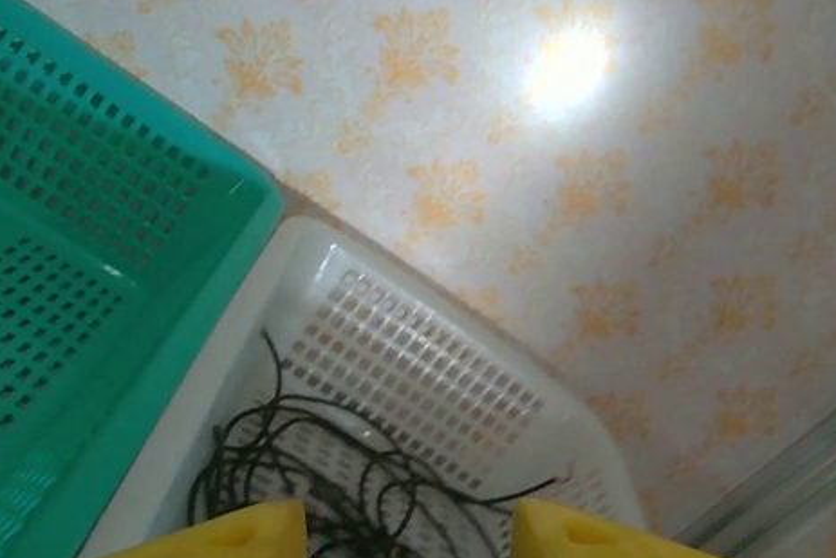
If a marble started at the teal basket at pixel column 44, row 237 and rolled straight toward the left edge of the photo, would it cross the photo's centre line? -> no
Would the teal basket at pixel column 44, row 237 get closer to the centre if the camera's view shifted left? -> yes
